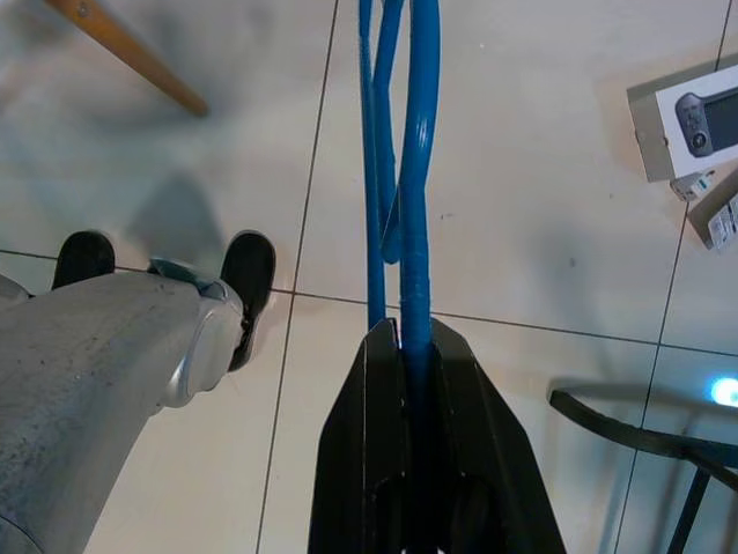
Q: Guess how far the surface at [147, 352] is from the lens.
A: 21.7 centimetres
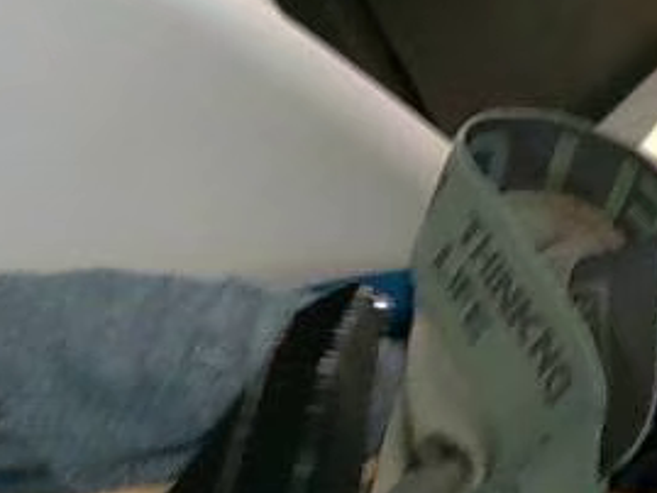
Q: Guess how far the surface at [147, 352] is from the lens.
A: 24.2 centimetres
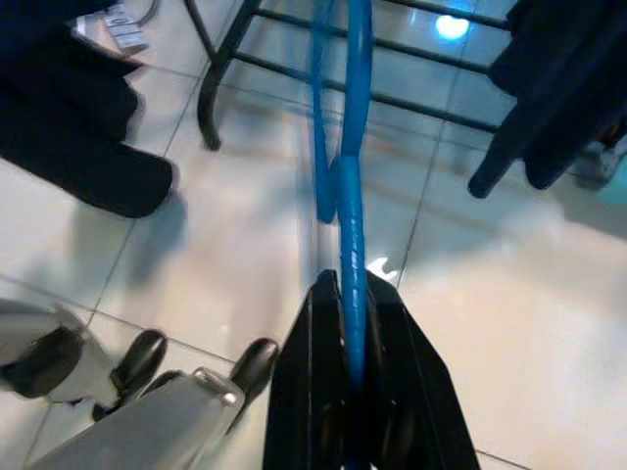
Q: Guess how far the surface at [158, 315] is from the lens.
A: 78.6 centimetres
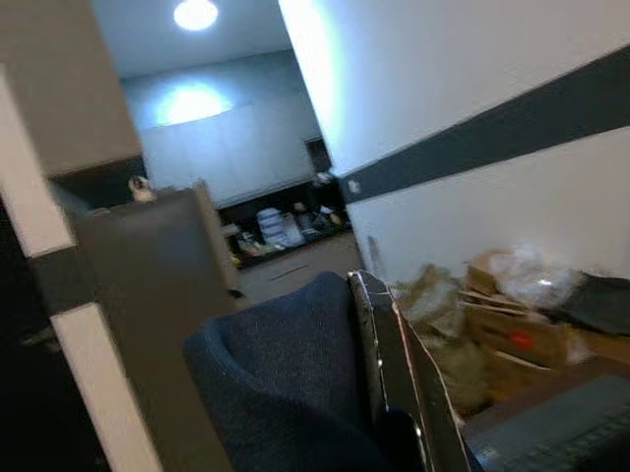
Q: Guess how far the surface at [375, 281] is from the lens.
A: 9.8 centimetres
